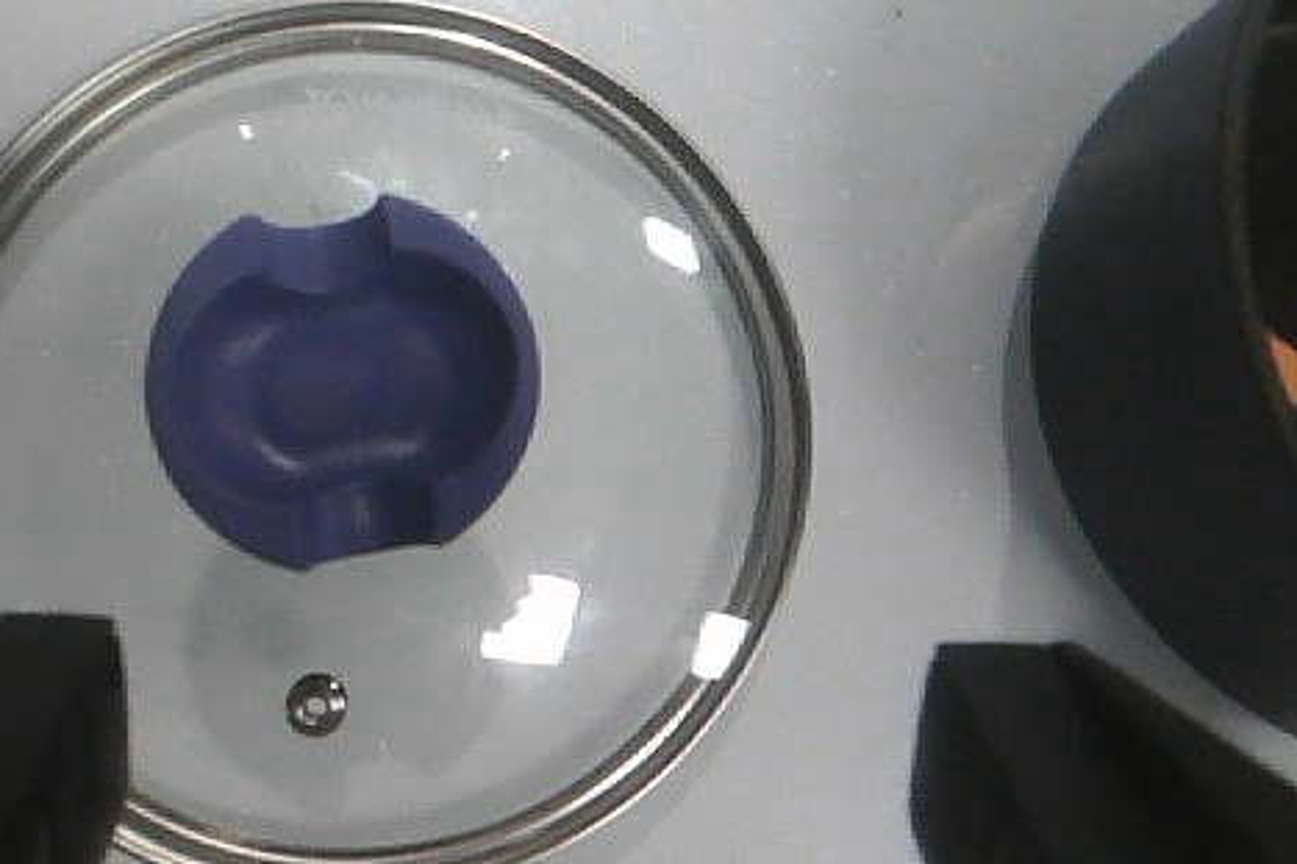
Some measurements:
Find the distance between the lid at [462, 270] and the camera.
Roughly 21.9cm.
Find the distance between the blue knob and the camera.
Roughly 22.2cm.
To grasp the blue knob, what opening width is needed?
Roughly 6.2cm.
